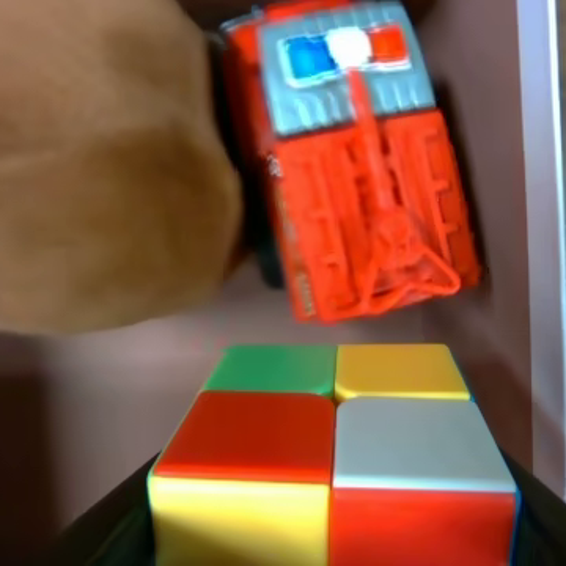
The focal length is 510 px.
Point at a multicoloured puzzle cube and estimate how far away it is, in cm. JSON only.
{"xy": [330, 466], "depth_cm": 6.9}
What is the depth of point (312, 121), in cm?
12.0
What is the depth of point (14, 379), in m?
0.178
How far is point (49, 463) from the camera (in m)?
0.181
